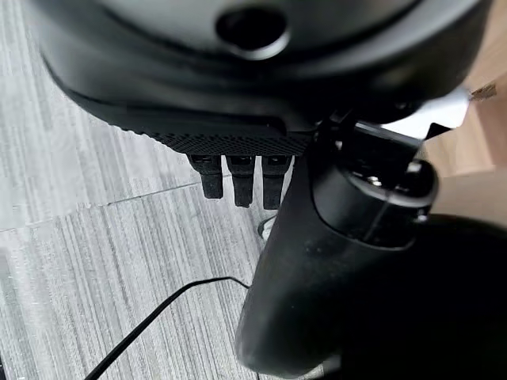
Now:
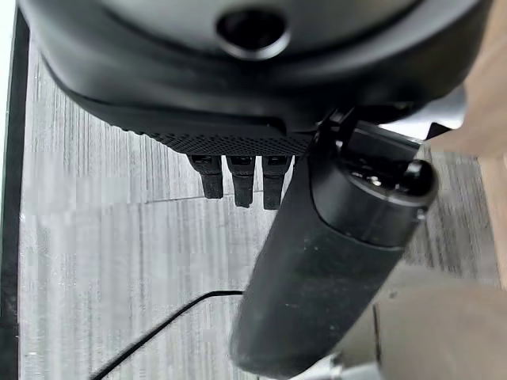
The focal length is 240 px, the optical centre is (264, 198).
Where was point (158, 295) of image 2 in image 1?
[142, 294]
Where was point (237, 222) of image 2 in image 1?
[208, 210]
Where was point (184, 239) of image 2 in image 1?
[157, 235]
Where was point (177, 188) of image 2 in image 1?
[138, 185]
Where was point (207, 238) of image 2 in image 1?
[181, 230]
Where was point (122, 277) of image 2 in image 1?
[99, 284]
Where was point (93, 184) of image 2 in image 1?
[44, 194]
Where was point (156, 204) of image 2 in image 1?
[119, 204]
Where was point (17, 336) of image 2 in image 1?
[2, 364]
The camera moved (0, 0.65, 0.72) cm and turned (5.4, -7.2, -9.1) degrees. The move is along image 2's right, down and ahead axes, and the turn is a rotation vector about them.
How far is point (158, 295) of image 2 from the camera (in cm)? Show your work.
In image 1: (142, 294)
Lens distortion: small
Corrected for the turn = (142, 294) rotated by (-5.4, 7.2, 9.1) degrees = (159, 297)
Disparity in y = 297 - 295 = 2 px, too small to triangulate
Depth by eye ≈ 58.7 cm
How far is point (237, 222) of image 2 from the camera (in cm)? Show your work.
In image 1: (208, 210)
Lens distortion: small
Corrected for the turn = (208, 210) rotated by (-5.4, 7.2, 9.1) degrees = (236, 226)
Disparity in y = 226 - 222 = 4 px, too small to triangulate
Depth by eye ≈ 60.0 cm
